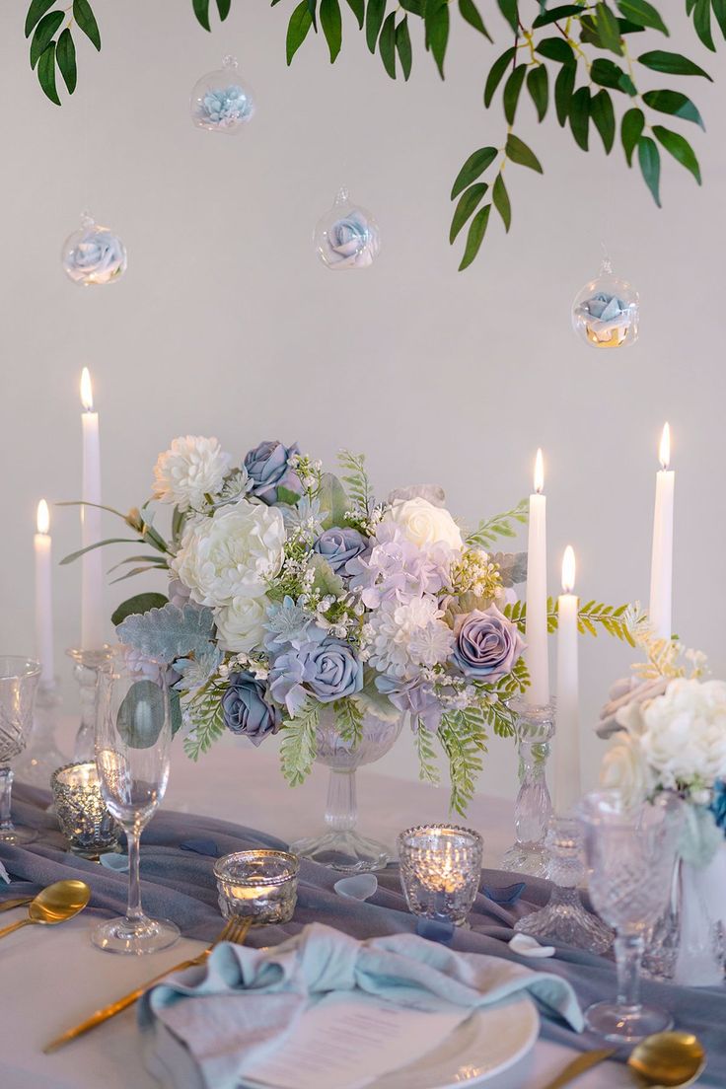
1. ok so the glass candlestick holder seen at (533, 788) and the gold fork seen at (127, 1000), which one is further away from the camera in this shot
The more distant is the glass candlestick holder.
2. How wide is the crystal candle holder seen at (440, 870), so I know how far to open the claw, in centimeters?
Maybe 5.9 centimeters.
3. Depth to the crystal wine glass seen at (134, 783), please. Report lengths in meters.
Depth: 1.299 meters.
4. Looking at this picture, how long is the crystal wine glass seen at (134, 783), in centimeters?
Probably 21.5 centimeters.
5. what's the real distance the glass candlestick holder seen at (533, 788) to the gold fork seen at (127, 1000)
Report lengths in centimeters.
~40.0 centimeters
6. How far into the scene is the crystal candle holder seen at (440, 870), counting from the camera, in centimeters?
Looks like 131.6 centimeters.
